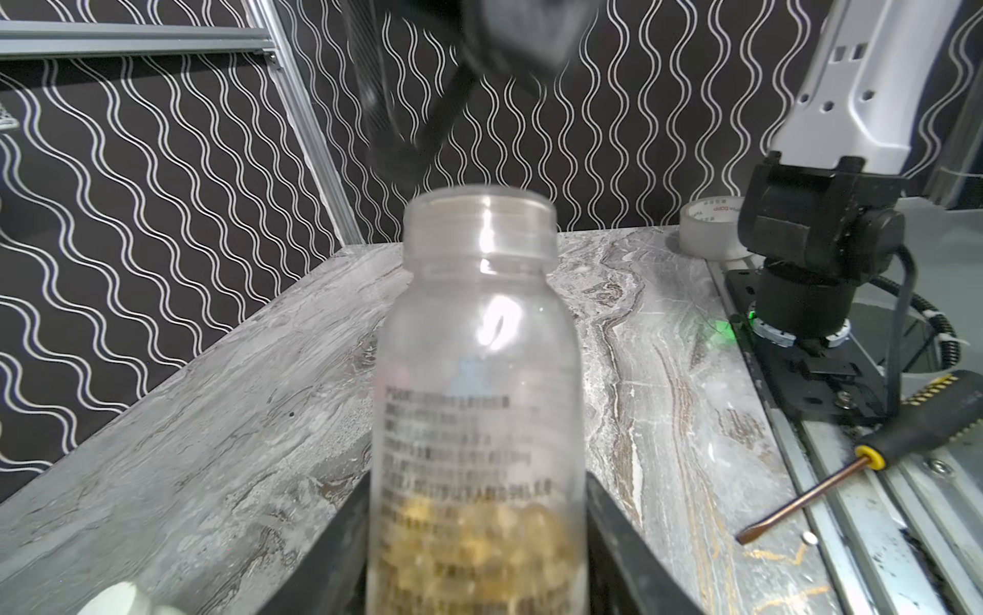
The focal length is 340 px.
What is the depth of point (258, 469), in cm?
32.5
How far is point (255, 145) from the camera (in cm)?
65.7
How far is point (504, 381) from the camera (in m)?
0.066
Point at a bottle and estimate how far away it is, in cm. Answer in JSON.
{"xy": [476, 509], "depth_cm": 6.2}
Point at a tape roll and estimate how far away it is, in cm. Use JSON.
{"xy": [708, 216], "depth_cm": 45.2}
